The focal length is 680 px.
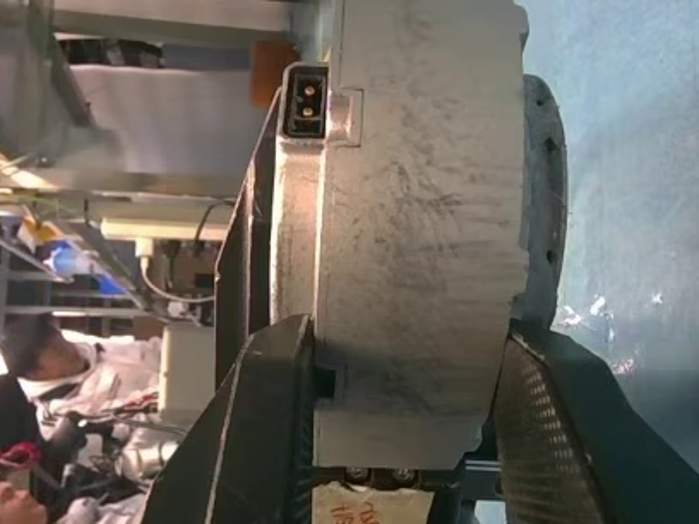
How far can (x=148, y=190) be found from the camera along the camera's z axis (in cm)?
93.6

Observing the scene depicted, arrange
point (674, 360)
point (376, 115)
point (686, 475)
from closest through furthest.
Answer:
point (686, 475) → point (376, 115) → point (674, 360)

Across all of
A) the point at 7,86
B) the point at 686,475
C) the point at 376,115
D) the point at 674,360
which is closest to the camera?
the point at 686,475

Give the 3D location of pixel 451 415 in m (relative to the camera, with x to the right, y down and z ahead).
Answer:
(0.014, 0.021, 0.094)

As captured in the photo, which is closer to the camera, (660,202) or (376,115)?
(376,115)

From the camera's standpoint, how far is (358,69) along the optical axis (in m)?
0.093

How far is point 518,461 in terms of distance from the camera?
86 mm

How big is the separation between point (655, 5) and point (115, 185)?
0.822 meters

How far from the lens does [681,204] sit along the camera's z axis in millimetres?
203

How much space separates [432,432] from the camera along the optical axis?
0.098 meters

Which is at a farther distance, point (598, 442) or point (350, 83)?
point (350, 83)

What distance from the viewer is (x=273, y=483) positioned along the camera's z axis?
65mm

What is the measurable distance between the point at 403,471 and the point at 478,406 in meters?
0.030

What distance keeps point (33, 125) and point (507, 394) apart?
95.1 cm

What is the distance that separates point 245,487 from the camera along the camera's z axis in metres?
0.065

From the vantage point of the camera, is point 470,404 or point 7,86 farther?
point 7,86

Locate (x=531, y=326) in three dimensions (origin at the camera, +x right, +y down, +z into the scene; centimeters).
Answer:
(2.4, 0.9, 9.0)

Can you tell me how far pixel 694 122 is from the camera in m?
0.200

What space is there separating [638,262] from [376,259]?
0.158 metres

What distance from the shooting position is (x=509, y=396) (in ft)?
0.294

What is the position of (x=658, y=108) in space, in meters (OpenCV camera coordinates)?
(0.098, -0.049, 0.218)

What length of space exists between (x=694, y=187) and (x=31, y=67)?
93.2cm

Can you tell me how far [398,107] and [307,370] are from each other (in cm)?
3.7
